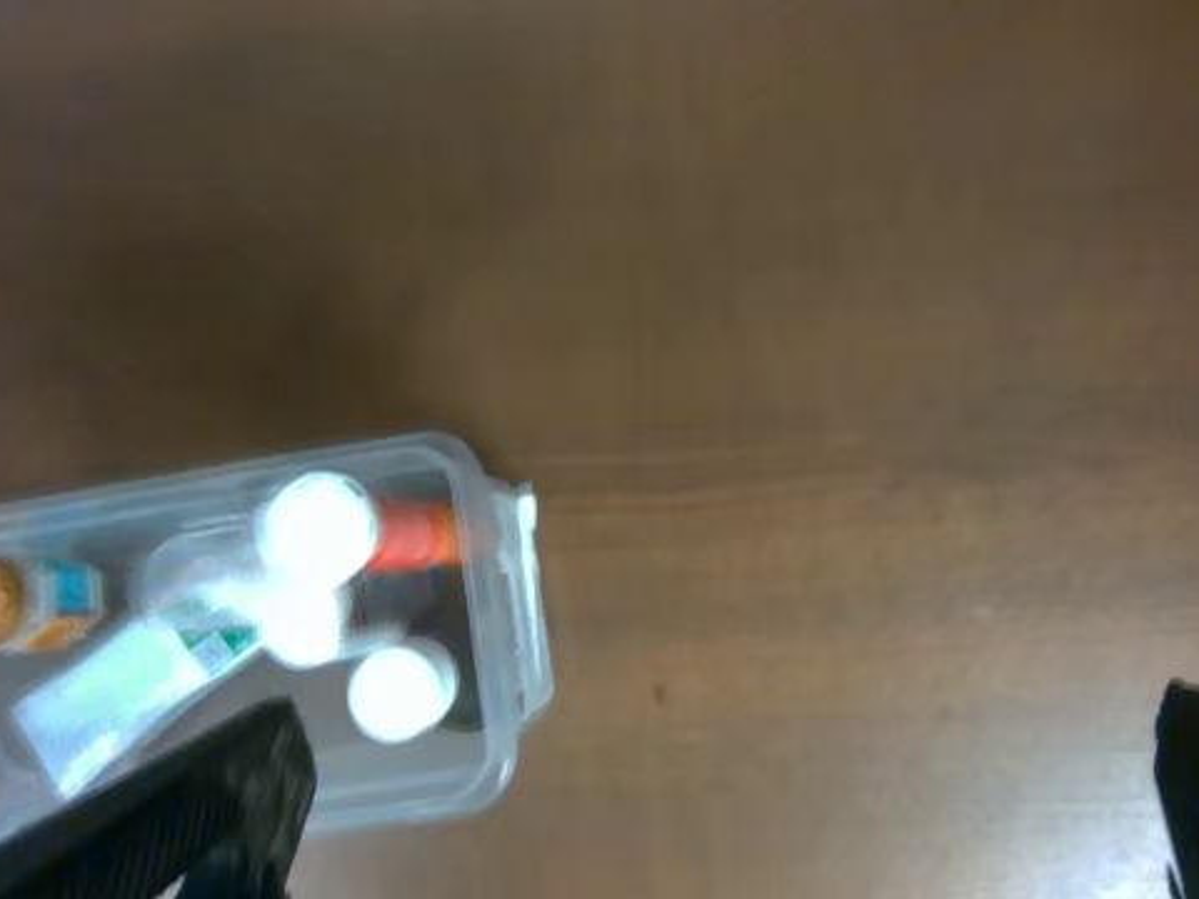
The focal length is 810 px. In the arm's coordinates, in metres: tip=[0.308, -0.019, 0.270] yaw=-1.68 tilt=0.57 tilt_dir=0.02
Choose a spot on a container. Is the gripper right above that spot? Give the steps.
Container: at (425, 777)
Where the gripper would land: (753, 606)
Gap right in the picture ≈ -0.117 m
Gap up in the picture ≈ -0.059 m
Picture right, in the arm's axes = (cos(yaw), sin(yaw)) = (cos(-1.68), sin(-1.68)) = (-0.109, -0.994)
Picture up, in the arm's axes = (-sin(yaw), cos(yaw)) = (0.994, -0.109)
Move = gap right × picture right + gap up × picture up = -0.117 × (-0.109, -0.994) + (-0.059) × (0.994, -0.109) = (-0.046, 0.123) m
Target = tip + move = (0.308, -0.019) + (-0.046, 0.123) = (0.262, 0.104) m
Distance to move = √((-0.046)² + 0.123²) = 0.131 m
Lined up (within 0.02 m)? 0.131 ≥ 0.02, so no
